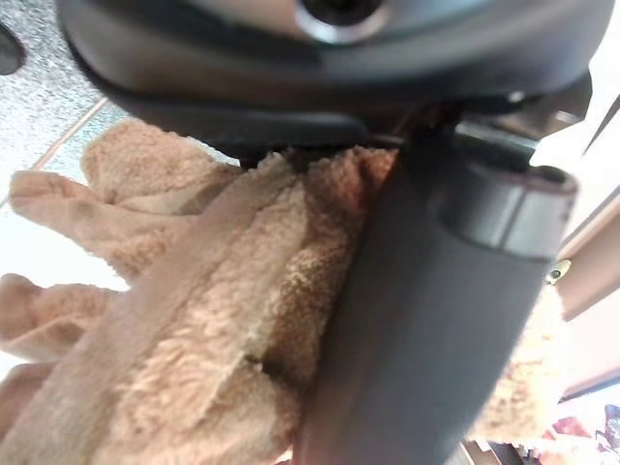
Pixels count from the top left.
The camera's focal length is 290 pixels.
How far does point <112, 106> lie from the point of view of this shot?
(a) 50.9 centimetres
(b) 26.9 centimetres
a
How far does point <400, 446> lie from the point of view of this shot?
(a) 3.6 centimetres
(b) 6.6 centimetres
b
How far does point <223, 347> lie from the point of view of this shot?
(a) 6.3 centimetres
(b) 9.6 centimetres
a
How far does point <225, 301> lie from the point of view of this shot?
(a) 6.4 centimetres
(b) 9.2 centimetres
a
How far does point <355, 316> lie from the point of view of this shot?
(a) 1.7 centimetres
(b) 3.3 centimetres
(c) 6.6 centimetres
c
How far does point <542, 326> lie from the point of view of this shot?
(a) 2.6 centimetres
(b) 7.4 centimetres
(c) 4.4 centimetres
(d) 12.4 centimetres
b
